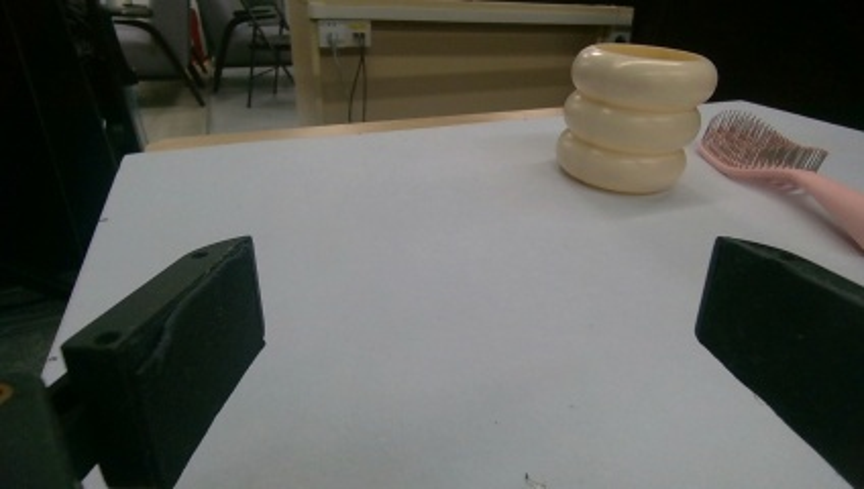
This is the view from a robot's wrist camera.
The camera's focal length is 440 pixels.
* **camera-to-cream ribbed cup distance:** 31.8cm
* **the cream ribbed cup width estimate:** 10.1cm
* **the pink hairbrush distance from viewpoint:** 36.3cm
